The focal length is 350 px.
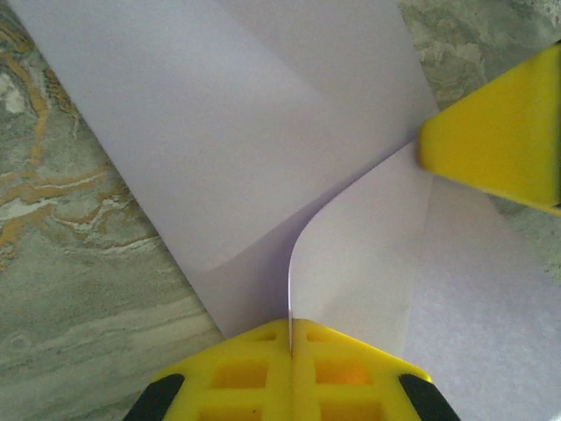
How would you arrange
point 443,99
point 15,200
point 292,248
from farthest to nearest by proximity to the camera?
1. point 443,99
2. point 292,248
3. point 15,200

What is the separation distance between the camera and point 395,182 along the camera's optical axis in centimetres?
10.8

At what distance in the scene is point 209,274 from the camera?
0.086 meters

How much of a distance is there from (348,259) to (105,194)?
6.6cm

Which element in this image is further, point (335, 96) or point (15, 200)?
point (335, 96)

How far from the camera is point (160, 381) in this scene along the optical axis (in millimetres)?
63

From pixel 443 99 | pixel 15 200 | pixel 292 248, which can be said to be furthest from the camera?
pixel 443 99

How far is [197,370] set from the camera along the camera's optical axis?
0.066m

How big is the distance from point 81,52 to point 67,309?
0.056 meters

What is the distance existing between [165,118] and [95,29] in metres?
0.023

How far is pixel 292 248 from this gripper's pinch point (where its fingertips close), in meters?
0.025

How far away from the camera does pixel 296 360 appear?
0.226ft

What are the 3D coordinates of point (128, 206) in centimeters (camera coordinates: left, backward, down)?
(3.6, -7.8, -0.1)

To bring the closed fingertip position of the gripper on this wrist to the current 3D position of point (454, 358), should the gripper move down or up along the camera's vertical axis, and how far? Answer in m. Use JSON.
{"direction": "down", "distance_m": 0.017}

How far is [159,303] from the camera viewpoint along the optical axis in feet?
0.267

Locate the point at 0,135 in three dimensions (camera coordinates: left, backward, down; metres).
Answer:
(0.057, -0.068, -0.015)

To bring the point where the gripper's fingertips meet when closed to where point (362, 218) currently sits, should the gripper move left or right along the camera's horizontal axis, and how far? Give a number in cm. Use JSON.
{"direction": "right", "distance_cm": 2.2}

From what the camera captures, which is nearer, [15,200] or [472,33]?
[15,200]

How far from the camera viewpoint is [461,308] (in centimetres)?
12.3

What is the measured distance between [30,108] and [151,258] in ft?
0.131

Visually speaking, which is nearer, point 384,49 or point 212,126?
point 212,126

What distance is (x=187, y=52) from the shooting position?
83mm

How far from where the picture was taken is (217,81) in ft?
0.282

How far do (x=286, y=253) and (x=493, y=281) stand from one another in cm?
8.8

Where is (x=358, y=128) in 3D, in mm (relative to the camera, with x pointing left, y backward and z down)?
(-22, -103, -25)

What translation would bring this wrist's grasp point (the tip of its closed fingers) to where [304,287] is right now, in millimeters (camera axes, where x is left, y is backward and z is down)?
(-4, -3, -14)
